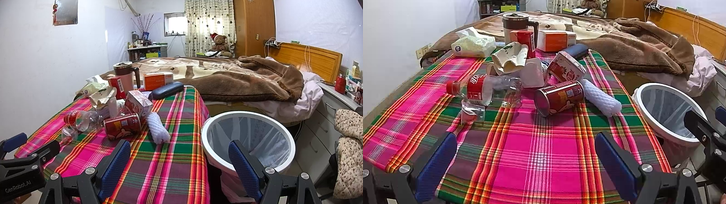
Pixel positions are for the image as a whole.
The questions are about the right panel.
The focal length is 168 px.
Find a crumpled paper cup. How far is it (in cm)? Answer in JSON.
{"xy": [511, 56], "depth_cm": 38.3}
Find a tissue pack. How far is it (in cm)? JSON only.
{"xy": [472, 46], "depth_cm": 51.6}
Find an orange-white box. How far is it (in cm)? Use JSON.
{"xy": [557, 40], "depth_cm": 55.3}
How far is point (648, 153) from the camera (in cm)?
20.1
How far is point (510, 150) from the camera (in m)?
0.228
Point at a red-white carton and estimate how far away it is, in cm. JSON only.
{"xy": [566, 67], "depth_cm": 34.1}
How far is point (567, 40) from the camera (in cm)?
56.7
